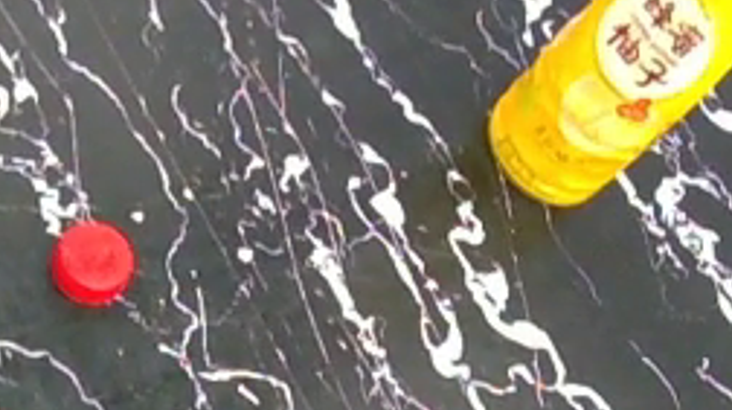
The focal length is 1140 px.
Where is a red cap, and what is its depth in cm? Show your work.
Location: (97, 263)
Edge pixels: (53, 263), (135, 263)
Size in pixels = 135 - 53 = 82 px
Real size ≈ 3.2 cm
Distance = focal length × real size / size in pixels = 1140 × 3.2 / 82 = 44.5 cm
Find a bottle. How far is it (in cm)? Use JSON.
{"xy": [646, 53], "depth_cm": 47.5}
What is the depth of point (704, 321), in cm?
57.5
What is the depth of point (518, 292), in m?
0.539
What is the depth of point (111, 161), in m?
0.487
